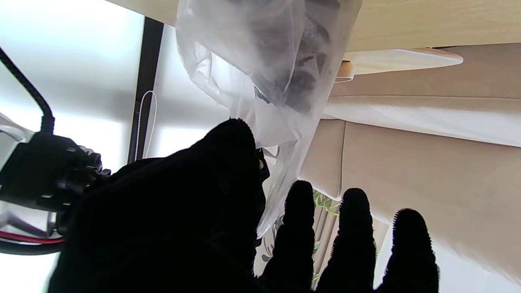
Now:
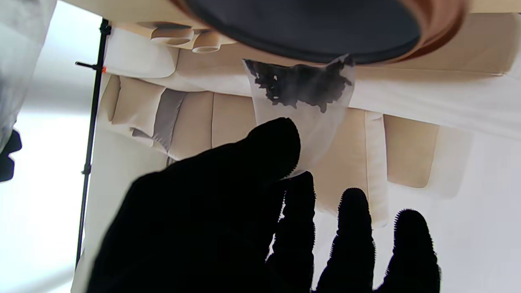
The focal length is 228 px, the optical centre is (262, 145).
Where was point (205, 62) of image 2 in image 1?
[342, 93]
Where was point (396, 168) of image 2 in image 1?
out of view
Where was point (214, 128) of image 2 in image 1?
[344, 157]
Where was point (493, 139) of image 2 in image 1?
out of view
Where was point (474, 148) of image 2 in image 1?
out of view
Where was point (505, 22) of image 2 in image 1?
out of view
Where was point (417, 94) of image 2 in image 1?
out of view
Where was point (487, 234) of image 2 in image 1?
out of view
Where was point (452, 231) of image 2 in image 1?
out of view
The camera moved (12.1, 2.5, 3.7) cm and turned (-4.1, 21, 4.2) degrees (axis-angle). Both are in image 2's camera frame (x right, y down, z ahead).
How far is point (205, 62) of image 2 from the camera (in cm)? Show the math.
Match in image 1: (342, 93)
Lens distortion: small
With the camera's turn undone = (342, 93) rotated by (4.1, -21, -4.2) degrees = (252, 76)
Disparity in x = 252 - 205 = 47 px
Pixels from centre = 252 - 262 = -10 px
Depth = (focal length * move right - pixels from centre * move ahead) / disparity = (228 * 12.1 - (-10) * 3.7) / 47 = (2758.8 - (-37)) / 47 = 2795.8 / 47 = 59.5 cm
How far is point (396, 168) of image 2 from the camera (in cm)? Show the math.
Match in image 1: out of view, so can't triangulate
Depth: about 41.7 cm
